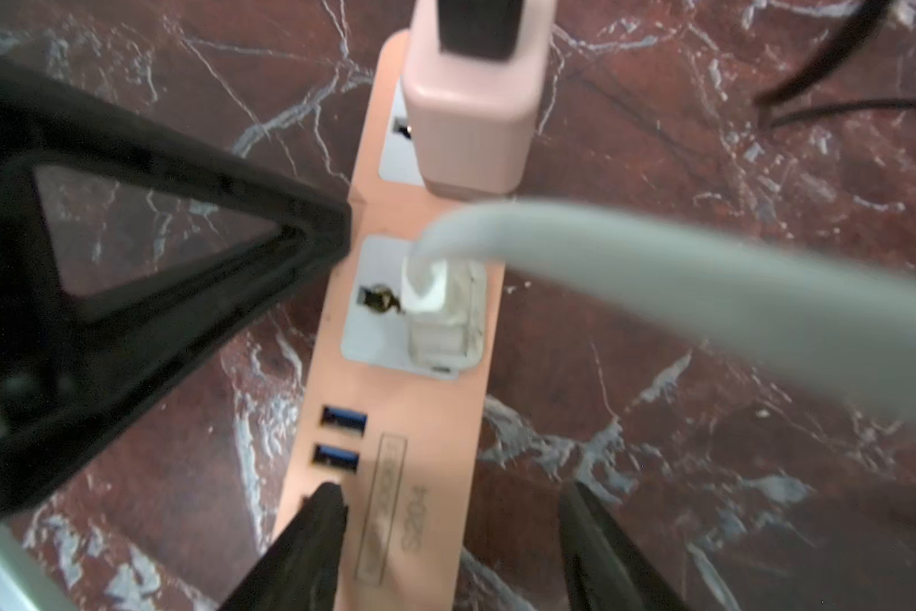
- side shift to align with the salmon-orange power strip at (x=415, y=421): 1.0cm left.
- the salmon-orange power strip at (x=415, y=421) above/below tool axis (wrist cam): 1.2cm up.
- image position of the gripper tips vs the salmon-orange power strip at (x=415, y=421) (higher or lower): Lower.
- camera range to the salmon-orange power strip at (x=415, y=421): 10.2cm.
